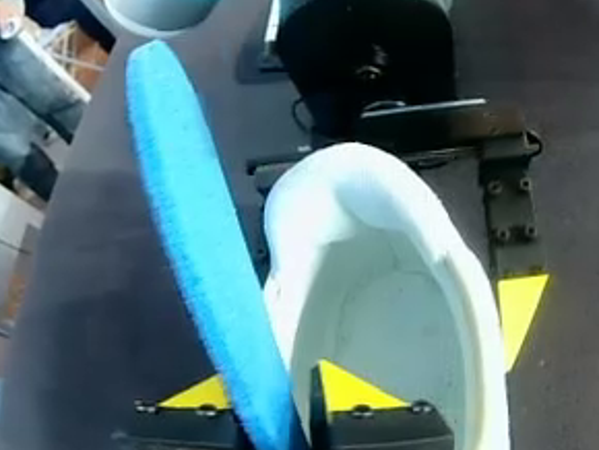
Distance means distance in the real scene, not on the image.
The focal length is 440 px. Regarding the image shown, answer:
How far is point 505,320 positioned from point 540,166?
0.107 meters

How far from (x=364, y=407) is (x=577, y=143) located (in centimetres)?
20.1

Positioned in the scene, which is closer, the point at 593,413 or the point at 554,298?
the point at 593,413

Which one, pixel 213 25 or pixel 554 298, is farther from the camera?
pixel 213 25

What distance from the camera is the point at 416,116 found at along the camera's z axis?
17.8cm

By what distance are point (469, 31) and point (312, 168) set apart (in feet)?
0.766

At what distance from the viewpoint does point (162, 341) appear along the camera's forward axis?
0.255 metres

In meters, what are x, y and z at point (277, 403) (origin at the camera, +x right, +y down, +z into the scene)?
(-0.005, 0.039, 0.090)

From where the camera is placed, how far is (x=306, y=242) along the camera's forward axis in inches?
4.95

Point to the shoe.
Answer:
(391, 294)

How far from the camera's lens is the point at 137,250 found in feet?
0.983

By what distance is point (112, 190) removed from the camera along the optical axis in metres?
0.345

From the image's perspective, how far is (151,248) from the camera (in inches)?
11.60

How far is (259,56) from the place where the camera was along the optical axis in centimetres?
35.1

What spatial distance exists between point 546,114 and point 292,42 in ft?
0.540

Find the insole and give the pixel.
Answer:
[195,211]

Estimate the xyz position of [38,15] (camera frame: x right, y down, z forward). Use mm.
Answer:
(-1267, -1008, 1651)

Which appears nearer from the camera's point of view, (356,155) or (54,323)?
(356,155)

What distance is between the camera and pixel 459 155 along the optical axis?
0.180 m
